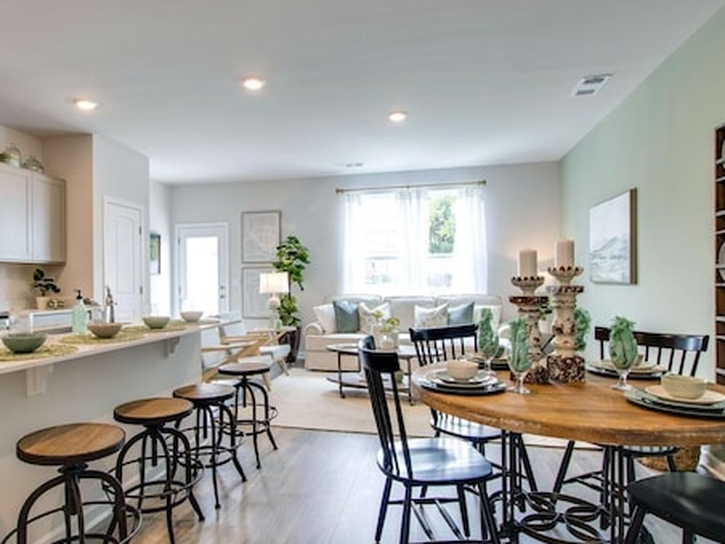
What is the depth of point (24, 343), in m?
1.875
